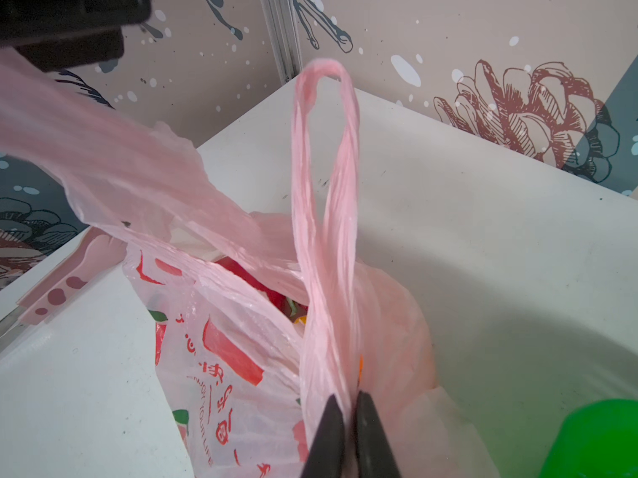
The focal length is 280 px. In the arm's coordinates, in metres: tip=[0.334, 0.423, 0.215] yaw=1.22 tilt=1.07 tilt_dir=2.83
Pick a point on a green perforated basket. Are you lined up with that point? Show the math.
Green perforated basket: pixel (629, 452)
Where the gripper would land, going straight down: (364, 437)
Error right in the picture ≈ 0.180 m
Error up in the picture ≈ -0.013 m
Picture right, in the arm's axes = (cos(yaw), sin(yaw)) = (cos(1.22), sin(1.22)) = (0.344, 0.939)
Picture up, in the arm's axes = (-sin(yaw), cos(yaw)) = (-0.939, 0.344)
Move = error right · picture right + error up · picture up = 0.180 · (0.344, 0.939) + (-0.013) · (-0.939, 0.344) = (0.074, 0.165) m
Target = tip + move = (0.334, 0.423) + (0.074, 0.165) = (0.408, 0.588) m
Length of the move = √(0.074² + 0.165²) = 0.181 m
Lined up (within 0.02 m)? 0.181 ≥ 0.02, so no
